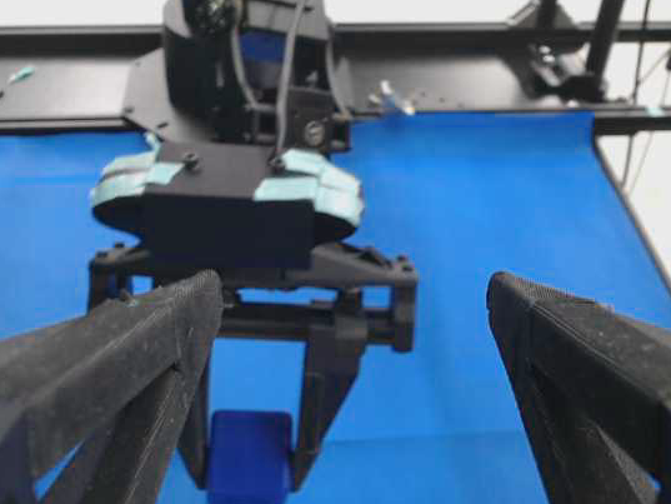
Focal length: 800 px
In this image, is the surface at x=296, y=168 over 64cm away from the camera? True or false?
false
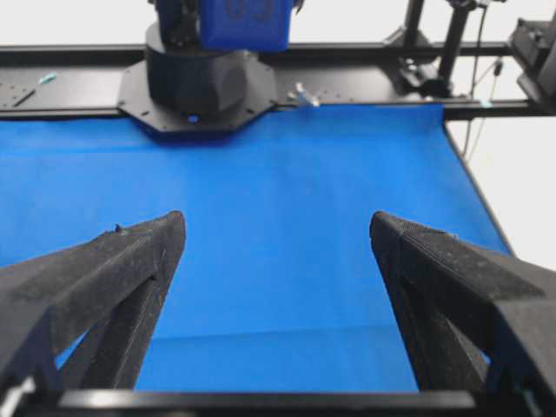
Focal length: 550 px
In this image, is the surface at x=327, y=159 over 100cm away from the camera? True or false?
false
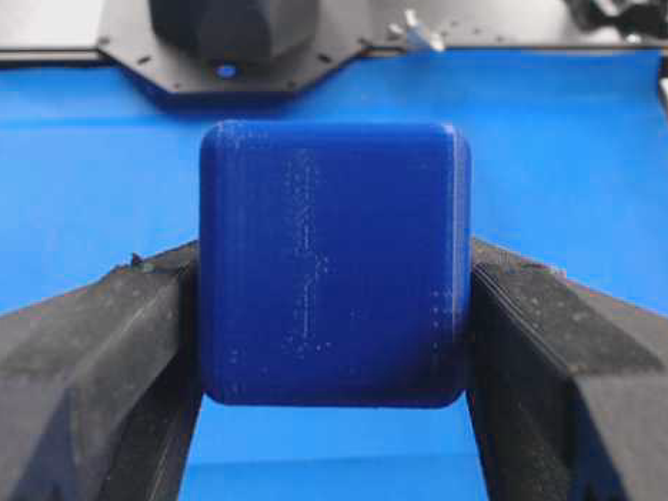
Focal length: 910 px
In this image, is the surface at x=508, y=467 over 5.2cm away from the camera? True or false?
true
